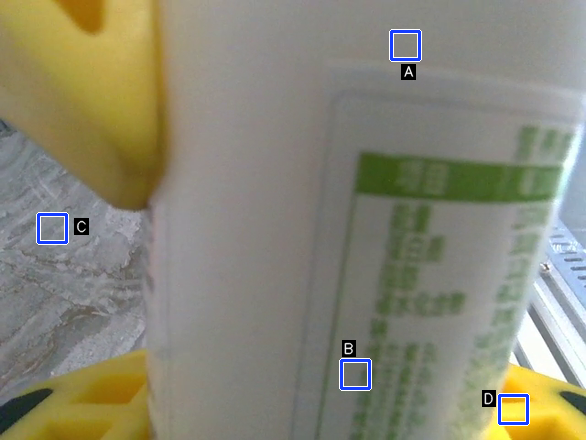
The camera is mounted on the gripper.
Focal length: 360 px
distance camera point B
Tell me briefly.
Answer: Looks like 1.9 in.
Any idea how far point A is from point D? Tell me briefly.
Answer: They're about 2.3 in apart.
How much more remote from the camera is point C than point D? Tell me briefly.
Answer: 14.9 in more distance.
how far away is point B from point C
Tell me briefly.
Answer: Just about 19.5 in.
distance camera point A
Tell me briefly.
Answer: 1.6 in.
